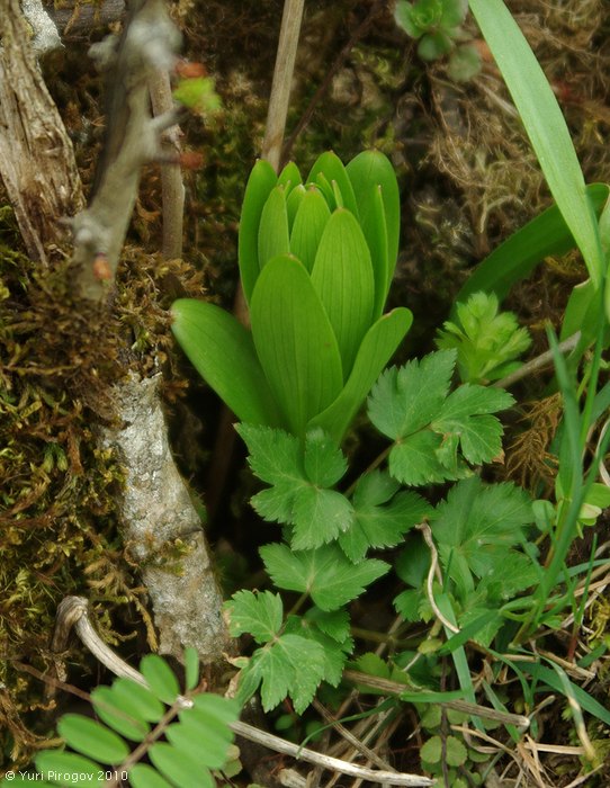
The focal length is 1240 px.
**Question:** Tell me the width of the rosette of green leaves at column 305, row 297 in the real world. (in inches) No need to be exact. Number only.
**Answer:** 4

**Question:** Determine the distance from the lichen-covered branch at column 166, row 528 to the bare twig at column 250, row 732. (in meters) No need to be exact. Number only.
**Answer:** 0.09

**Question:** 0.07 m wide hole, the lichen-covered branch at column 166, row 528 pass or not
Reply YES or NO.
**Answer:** YES

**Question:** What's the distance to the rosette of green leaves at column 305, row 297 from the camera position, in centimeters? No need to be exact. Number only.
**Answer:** 48

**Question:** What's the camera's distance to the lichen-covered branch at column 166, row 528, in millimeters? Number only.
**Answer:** 529

